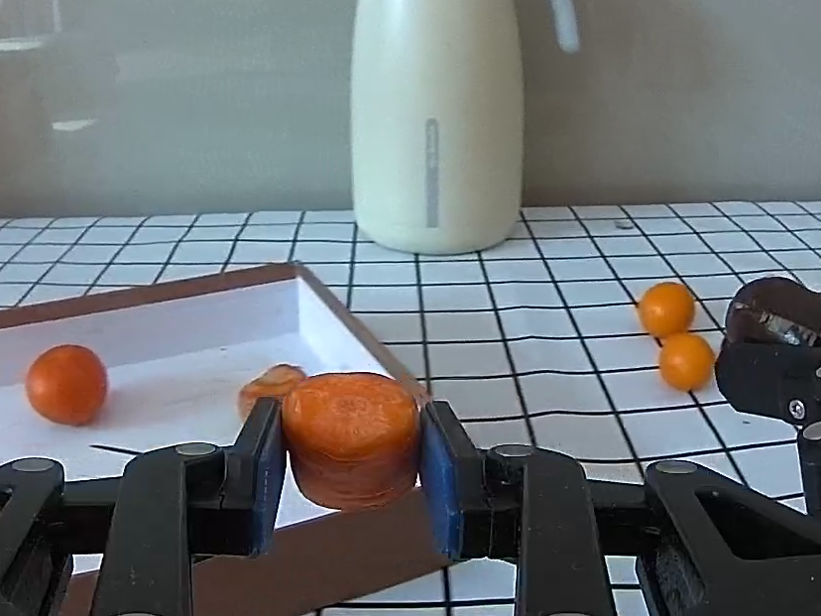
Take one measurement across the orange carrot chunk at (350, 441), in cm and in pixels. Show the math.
Real size: about 2.8 cm
Edges: (350, 372), (350, 511)
Apparent size = 511 - 372 = 139 px
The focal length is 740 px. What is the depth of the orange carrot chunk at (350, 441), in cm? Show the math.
Distance = focal length * real size / apparent size = 740 * 2.8 / 139 = 14.9 cm
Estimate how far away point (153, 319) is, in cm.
41.3
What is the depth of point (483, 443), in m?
0.34
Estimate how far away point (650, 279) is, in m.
0.50
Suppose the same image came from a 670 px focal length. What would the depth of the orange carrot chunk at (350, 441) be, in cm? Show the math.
Distance = focal length * real size / apparent size = 670 * 2.8 / 139 = 13.5 cm
